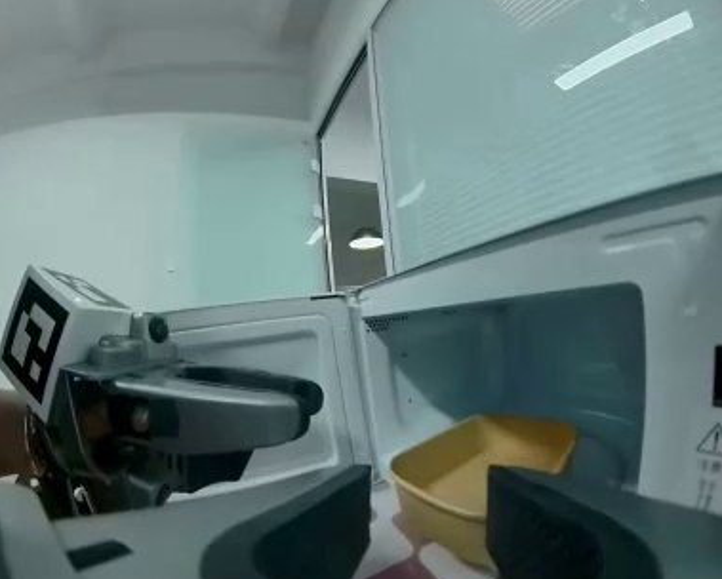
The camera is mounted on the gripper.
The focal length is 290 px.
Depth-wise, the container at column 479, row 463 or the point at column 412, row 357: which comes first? Checking the container at column 479, row 463 against the point at column 412, row 357, the one with less depth is the container at column 479, row 463.
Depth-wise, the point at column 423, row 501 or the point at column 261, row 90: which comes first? Checking the point at column 423, row 501 against the point at column 261, row 90, the one with less depth is the point at column 423, row 501.
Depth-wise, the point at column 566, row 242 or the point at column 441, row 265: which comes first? Checking the point at column 566, row 242 against the point at column 441, row 265, the one with less depth is the point at column 566, row 242.
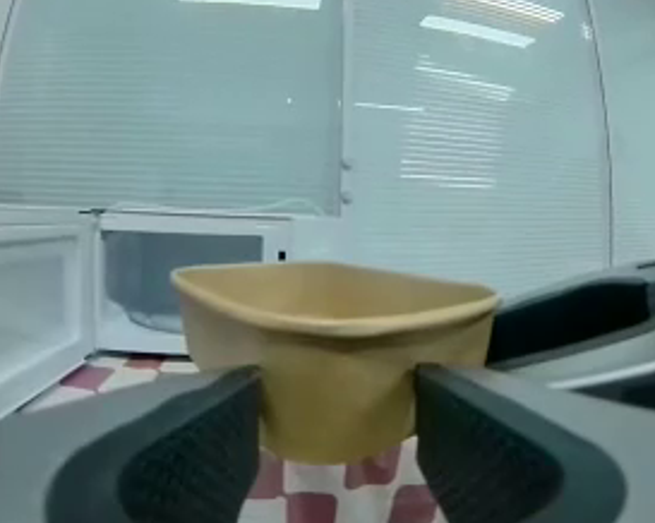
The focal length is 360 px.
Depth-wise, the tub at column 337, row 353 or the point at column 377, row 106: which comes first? Checking the tub at column 337, row 353 against the point at column 377, row 106, the one with less depth is the tub at column 337, row 353.
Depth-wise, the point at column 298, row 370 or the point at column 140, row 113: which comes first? Checking the point at column 298, row 370 against the point at column 140, row 113, the one with less depth is the point at column 298, row 370.
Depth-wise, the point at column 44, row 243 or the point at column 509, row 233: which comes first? Checking the point at column 44, row 243 against the point at column 509, row 233, the one with less depth is the point at column 44, row 243.
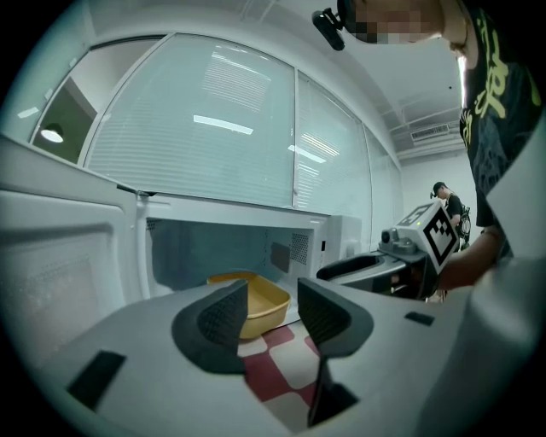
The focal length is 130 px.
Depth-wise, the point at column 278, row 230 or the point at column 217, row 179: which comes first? Checking the point at column 278, row 230 against the point at column 217, row 179, the one with less depth is the point at column 278, row 230.
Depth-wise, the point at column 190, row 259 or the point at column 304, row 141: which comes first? Checking the point at column 190, row 259 against the point at column 304, row 141, the one with less depth is the point at column 190, row 259.
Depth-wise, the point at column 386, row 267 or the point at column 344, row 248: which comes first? Checking the point at column 386, row 267 against the point at column 344, row 248, the one with less depth is the point at column 386, row 267.
